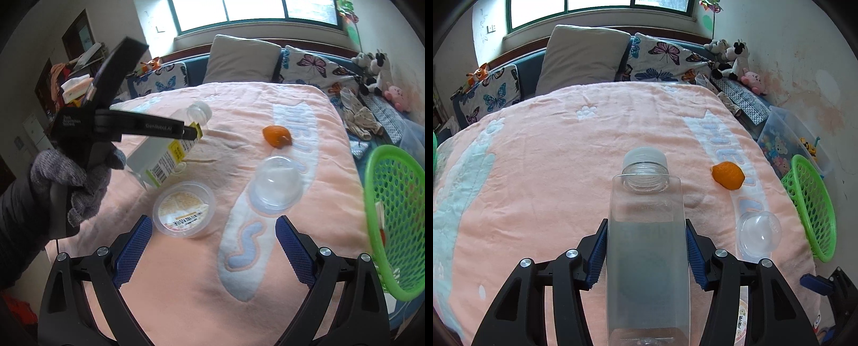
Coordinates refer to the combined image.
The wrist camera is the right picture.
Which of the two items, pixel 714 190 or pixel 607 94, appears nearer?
pixel 714 190

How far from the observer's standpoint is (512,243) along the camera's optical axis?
0.443 ft

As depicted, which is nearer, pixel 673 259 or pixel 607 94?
pixel 673 259

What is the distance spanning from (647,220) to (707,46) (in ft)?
4.46

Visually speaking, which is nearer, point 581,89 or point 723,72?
point 581,89

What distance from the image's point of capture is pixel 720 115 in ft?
1.02

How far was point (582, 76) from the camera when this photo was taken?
719 millimetres

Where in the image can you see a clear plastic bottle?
[647, 239]

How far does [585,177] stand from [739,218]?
203mm

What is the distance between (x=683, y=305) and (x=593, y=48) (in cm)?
105.2

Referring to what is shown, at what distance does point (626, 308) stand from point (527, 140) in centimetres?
28.4

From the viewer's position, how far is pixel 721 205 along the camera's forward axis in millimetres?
190

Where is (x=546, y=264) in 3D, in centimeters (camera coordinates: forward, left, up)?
(6.9, 5.3, -4.5)

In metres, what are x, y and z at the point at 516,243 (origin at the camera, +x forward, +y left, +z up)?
(0.137, 0.148, -0.072)

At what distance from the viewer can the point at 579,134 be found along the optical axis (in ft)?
0.78

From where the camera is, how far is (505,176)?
18.2 centimetres

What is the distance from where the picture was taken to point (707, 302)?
0.12 meters

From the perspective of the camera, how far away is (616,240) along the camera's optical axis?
9.3 cm
